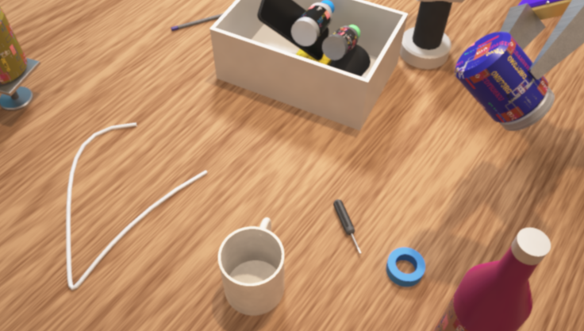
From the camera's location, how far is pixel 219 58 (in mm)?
1018

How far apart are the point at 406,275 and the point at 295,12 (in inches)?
20.26

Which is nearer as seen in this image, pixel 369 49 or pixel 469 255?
pixel 469 255

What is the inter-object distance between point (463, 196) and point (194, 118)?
1.602 feet

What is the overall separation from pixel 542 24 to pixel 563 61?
465mm

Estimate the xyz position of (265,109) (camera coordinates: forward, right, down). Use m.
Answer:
(1.016, -0.049, -0.103)

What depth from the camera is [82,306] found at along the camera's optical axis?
783 mm

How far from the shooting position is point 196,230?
86.0 cm

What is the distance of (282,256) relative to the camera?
28.59 inches

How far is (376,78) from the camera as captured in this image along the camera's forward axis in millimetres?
950

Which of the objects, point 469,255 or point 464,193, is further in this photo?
point 464,193

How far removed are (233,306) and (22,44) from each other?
73.4 cm

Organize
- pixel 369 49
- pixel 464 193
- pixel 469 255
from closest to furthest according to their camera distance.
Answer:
pixel 469 255 < pixel 464 193 < pixel 369 49

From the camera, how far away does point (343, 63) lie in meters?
0.995

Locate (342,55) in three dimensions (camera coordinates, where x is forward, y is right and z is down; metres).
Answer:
(0.944, 0.087, -0.190)

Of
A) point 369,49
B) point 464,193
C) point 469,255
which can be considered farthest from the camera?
point 369,49

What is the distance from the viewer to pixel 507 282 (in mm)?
547

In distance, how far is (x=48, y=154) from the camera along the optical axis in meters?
0.949

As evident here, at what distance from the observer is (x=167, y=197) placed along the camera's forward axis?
891mm

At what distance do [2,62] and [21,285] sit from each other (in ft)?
1.219

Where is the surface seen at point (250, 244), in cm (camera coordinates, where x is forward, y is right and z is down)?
(78.7, -5.9, 11.3)

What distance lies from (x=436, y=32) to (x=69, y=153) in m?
0.701
